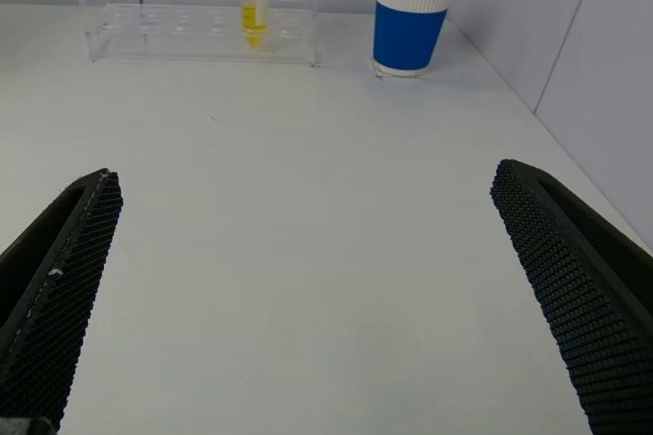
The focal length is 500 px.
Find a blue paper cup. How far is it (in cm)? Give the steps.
Location: (411, 5)
Edge pixels: (375, 19), (442, 23)
Apparent size = sqrt((442 - 375)^2 + (23 - 19)^2) = 67 px
Real size: about 6.3 cm
Distance from the camera = focal length * real size / apparent size = 500 * 6.3 / 67 = 47.0 cm
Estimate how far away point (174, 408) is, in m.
0.223
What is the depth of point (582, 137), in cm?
38.9
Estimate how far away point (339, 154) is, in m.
0.391
